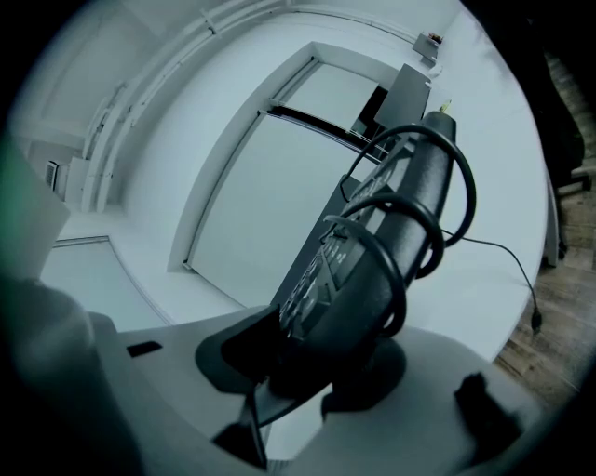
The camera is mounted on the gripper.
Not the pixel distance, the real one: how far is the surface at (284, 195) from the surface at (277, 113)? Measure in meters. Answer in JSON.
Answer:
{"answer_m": 0.668}
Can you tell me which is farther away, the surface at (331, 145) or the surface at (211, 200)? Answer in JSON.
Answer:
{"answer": "surface at (211, 200)"}
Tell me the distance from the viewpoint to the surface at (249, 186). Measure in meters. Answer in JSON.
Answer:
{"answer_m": 0.854}
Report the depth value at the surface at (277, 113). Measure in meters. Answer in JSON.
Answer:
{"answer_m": 0.834}
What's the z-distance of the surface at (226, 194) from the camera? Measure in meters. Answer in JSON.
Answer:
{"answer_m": 0.877}
